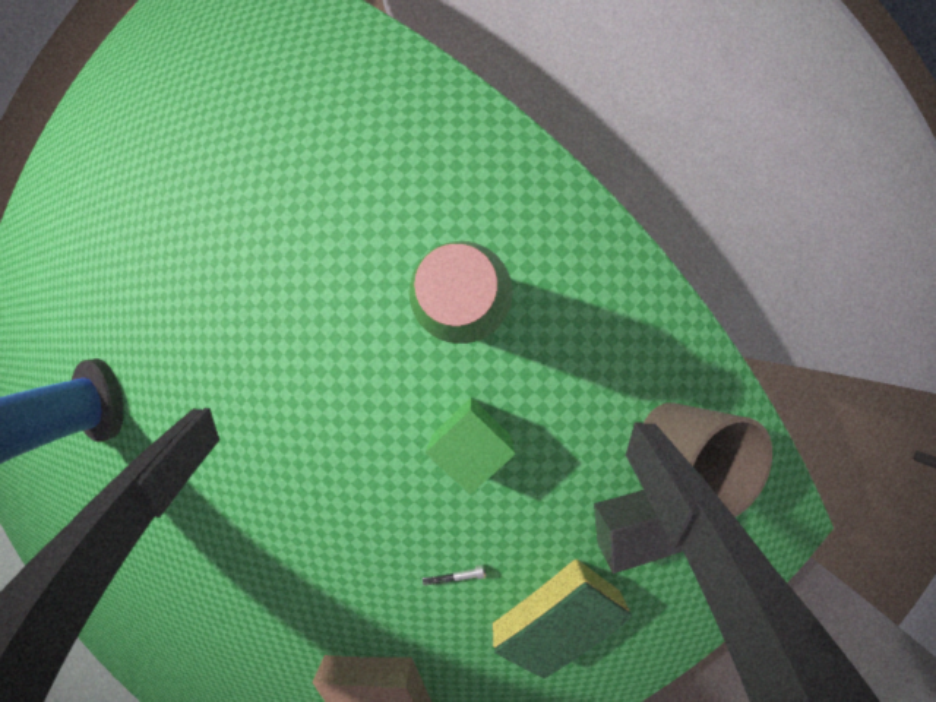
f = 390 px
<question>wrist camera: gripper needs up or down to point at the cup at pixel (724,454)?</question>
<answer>Down</answer>
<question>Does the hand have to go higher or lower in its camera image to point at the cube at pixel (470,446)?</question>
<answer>Down</answer>
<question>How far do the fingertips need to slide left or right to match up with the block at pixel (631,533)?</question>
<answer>13.0 cm to the right</answer>
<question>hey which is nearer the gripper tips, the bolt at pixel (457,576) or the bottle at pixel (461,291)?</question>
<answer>The bottle</answer>
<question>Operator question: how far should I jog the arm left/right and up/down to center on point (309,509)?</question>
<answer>12.0 cm to the left; 18.7 cm down</answer>
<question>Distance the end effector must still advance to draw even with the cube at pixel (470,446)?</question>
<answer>Approx. 13.0 cm</answer>
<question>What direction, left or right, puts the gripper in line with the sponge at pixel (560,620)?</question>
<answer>Right</answer>
